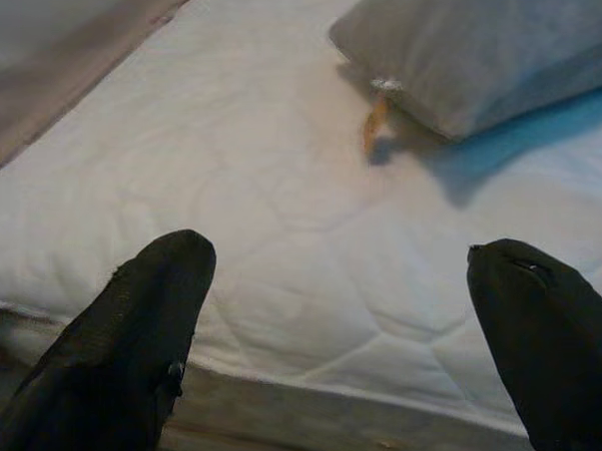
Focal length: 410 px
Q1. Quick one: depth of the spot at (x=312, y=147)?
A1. 438 millimeters

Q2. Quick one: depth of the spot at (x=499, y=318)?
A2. 87 millimeters

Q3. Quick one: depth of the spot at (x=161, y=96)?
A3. 602 millimeters

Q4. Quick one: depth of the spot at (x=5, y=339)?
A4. 546 millimeters

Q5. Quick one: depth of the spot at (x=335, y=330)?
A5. 334 millimeters

